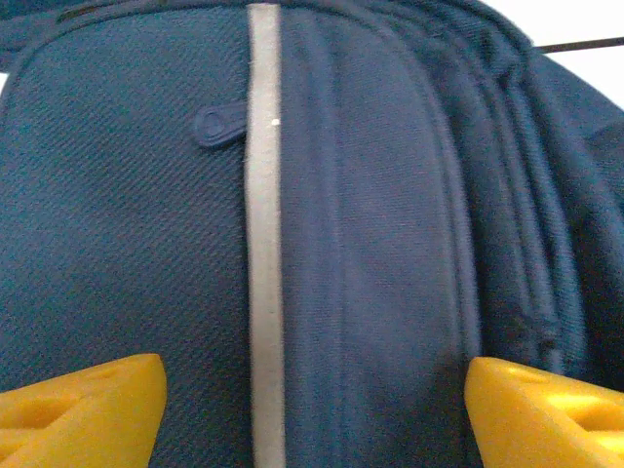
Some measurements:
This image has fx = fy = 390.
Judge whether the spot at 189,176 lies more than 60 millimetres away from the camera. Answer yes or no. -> yes
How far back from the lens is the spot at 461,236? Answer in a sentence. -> The depth is 101 millimetres.
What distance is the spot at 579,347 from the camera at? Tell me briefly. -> Approximately 94 millimetres.
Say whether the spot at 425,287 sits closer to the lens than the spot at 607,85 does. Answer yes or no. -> yes
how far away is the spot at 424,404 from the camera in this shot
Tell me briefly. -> Estimated at 97 millimetres.
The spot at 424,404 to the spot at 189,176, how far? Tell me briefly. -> Looks like 89 millimetres.
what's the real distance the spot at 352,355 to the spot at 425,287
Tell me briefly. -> roughly 26 millimetres
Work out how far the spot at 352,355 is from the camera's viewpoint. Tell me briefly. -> Around 99 millimetres.
